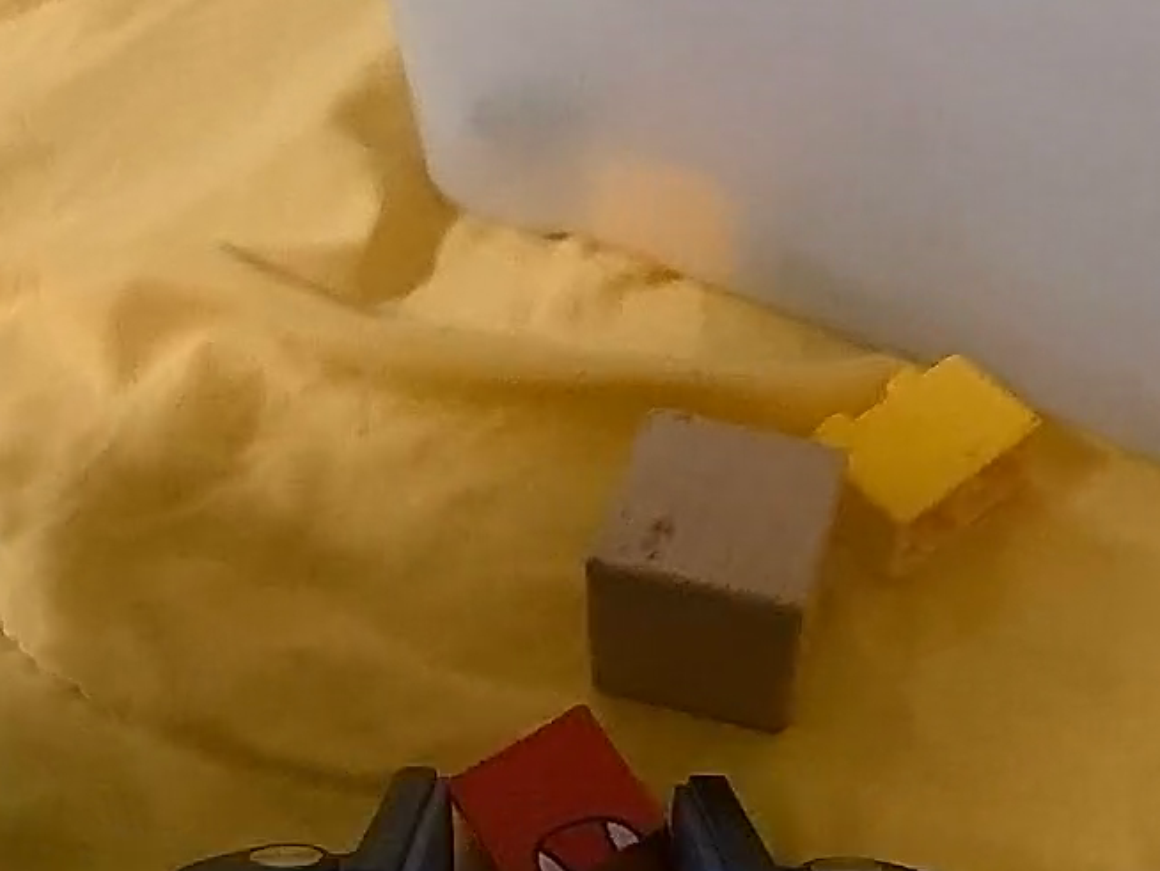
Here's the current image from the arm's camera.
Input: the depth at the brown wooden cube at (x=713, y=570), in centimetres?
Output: 15.8 cm or so.
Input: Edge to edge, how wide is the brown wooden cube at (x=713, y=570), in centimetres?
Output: That'd be about 2.8 cm.
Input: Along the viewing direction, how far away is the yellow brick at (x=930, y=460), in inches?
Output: About 7.2 in.
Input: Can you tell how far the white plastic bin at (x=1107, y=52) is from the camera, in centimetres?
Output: Somewhere near 14.8 cm.
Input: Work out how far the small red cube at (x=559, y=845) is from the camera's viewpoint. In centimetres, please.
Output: It's 14.2 cm away.
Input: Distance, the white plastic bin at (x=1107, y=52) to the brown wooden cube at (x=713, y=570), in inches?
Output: roughly 3.2 in
